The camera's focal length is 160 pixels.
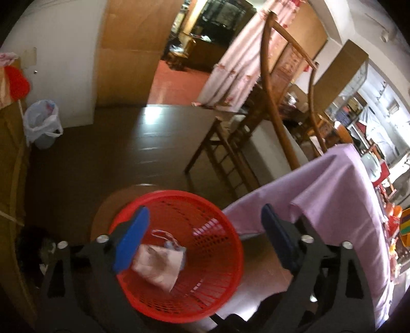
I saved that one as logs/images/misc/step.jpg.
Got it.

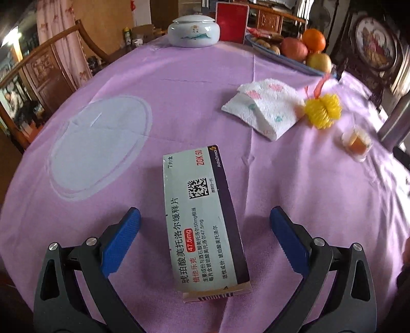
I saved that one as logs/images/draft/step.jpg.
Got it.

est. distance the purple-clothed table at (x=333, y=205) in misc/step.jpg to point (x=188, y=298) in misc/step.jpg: 283 millimetres.
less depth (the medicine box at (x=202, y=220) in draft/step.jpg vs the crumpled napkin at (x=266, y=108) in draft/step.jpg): The medicine box.
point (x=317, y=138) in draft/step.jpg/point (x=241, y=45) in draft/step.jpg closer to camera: Point (x=317, y=138) in draft/step.jpg.
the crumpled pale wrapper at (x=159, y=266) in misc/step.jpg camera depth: 215 millimetres.
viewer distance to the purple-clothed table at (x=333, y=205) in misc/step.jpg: 164 millimetres.
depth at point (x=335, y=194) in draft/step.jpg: 125 millimetres.
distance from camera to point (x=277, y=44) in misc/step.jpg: 1238 millimetres.
